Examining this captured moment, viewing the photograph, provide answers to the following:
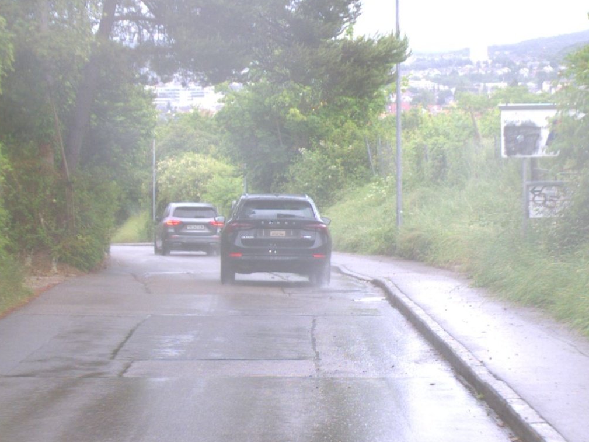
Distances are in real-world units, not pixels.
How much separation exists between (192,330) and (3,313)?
2.75 metres

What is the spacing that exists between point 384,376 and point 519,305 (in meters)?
6.89

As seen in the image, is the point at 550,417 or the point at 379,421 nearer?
the point at 550,417

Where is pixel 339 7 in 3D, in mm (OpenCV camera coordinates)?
(868, -4073, 38380)

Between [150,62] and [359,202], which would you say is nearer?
[150,62]

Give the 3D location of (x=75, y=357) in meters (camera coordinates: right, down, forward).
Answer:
(-2.01, 1.24, 18.26)

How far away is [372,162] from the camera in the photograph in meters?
63.3

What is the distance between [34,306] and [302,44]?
50.9 ft

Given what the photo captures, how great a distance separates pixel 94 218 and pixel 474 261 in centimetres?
823

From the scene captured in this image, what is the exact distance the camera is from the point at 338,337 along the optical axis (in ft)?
69.5

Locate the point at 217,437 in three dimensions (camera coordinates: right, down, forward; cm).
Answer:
(-48, 134, 1245)

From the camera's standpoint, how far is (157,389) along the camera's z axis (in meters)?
15.6

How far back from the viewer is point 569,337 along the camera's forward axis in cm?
1850

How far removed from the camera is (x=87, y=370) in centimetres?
1697

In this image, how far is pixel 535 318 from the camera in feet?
70.0

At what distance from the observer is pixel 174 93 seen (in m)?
40.0

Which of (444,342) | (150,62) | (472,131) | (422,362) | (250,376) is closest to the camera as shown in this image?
(250,376)

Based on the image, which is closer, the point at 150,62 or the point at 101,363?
the point at 101,363

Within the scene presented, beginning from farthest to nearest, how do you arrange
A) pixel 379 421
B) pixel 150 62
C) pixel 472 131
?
pixel 472 131, pixel 150 62, pixel 379 421

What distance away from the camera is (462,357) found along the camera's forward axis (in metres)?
18.4

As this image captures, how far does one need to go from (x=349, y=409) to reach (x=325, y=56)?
80.3 feet

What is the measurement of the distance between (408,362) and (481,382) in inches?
84.7

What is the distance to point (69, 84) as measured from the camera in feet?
124
